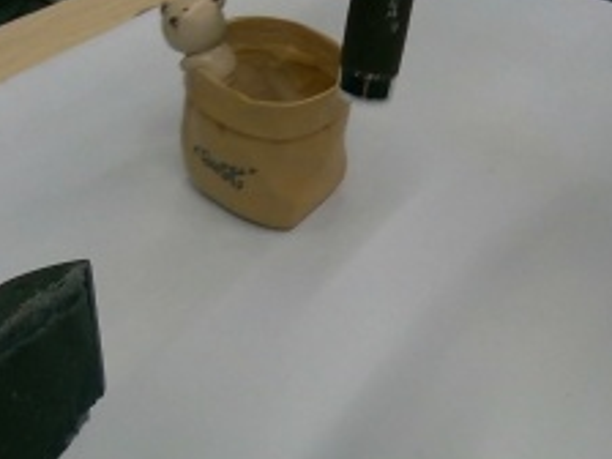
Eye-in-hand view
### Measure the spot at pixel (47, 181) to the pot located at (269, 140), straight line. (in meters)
0.136 m

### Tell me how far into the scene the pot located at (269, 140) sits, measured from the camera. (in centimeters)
26.1 cm

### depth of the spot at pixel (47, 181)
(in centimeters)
32.2 cm

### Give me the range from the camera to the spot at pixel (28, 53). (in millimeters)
449 mm

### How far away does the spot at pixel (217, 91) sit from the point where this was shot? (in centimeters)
25.9 cm

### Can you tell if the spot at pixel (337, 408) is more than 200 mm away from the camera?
Yes

